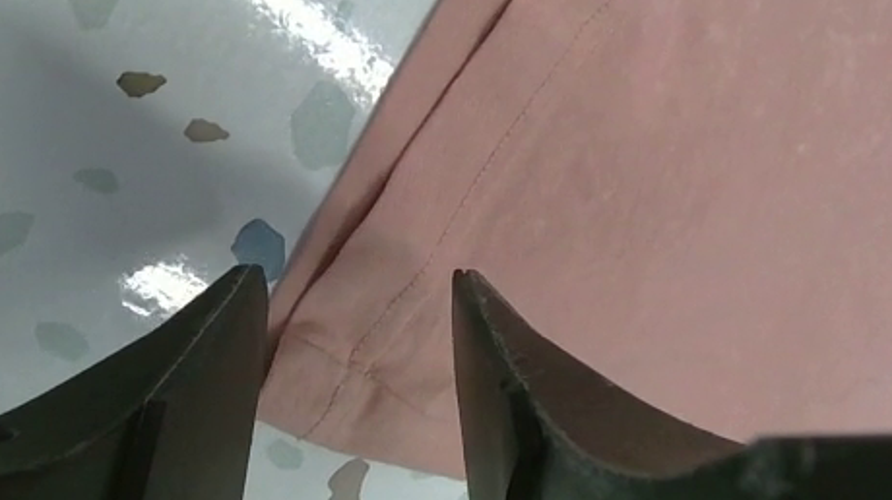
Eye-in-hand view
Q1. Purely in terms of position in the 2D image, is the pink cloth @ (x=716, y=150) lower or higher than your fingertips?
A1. higher

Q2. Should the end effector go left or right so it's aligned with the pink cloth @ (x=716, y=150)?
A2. right

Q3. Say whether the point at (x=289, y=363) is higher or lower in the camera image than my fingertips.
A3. lower

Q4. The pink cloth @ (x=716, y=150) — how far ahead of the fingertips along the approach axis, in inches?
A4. approximately 2.9 in

